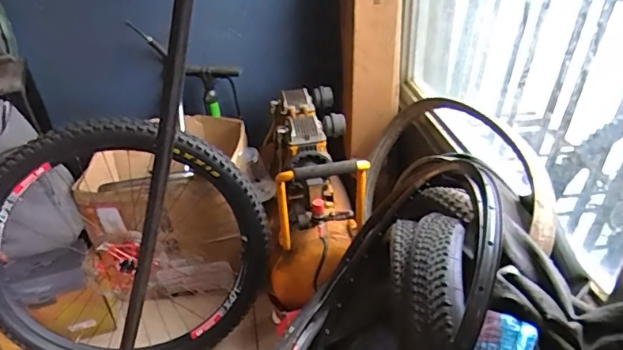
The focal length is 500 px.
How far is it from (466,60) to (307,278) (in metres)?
0.704

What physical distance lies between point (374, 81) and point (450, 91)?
22.1 centimetres

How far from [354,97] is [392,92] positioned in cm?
12.8

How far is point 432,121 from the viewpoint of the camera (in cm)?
140.8

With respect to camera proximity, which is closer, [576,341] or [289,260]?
[576,341]

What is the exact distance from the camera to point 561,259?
879mm

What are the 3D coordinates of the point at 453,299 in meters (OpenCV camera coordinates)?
(0.185, 0.164, 0.655)

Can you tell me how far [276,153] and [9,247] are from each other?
831 millimetres

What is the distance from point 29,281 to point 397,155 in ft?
3.774

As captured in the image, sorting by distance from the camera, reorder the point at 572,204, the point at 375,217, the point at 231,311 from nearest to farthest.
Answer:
1. the point at 375,217
2. the point at 231,311
3. the point at 572,204

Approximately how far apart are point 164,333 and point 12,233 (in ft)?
1.603

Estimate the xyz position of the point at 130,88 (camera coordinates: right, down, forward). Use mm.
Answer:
(-555, -266, 1558)

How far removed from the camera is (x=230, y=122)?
5.184 ft

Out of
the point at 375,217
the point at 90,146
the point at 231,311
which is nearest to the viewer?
the point at 90,146

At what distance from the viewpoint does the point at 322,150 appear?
1.386m

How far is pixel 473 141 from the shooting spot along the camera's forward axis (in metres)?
1.280

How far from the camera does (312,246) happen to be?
1337 millimetres

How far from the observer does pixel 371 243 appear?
1.240 meters

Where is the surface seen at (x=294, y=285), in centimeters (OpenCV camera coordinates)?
(-4.6, 30.3, 136.9)

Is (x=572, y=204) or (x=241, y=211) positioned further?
(x=572, y=204)

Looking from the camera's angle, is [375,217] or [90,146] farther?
[375,217]

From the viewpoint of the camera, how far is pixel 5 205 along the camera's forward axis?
115.8 centimetres

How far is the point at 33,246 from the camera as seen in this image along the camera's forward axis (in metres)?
1.255
